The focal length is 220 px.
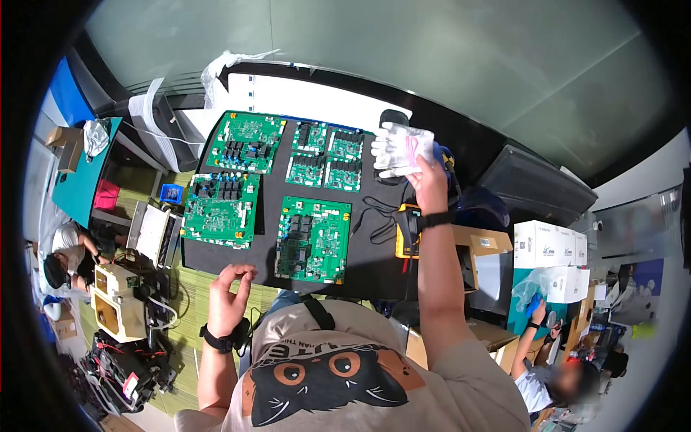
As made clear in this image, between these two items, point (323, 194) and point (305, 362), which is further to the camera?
point (323, 194)

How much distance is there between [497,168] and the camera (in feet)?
2.682

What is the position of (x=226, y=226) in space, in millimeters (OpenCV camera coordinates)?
(-317, 18, 451)

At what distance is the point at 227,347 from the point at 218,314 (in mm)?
63

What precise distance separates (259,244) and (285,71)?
0.690 meters

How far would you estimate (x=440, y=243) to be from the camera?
39.1 centimetres

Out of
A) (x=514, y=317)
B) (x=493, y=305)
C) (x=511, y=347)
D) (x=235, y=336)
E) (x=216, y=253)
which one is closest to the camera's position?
(x=235, y=336)

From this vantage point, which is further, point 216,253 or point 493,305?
point 493,305

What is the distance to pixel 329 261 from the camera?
0.530 meters

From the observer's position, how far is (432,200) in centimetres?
40.8

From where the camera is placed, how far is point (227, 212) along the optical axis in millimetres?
462

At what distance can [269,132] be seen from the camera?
54.3 centimetres

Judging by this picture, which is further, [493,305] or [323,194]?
[493,305]

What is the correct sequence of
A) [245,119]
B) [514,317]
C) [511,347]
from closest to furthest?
[245,119]
[511,347]
[514,317]

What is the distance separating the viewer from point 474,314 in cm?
102.6

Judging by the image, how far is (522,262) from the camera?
0.756 meters

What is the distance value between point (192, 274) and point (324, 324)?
53.58 inches

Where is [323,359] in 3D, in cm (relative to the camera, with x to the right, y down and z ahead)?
(-4.7, 17.3, 23.0)

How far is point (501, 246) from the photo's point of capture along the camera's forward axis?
78.6cm

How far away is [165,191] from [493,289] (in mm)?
2010

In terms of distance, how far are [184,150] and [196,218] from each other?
3.459 feet

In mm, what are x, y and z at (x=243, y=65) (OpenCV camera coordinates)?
(-491, -638, 656)

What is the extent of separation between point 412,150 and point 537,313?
100.9 cm
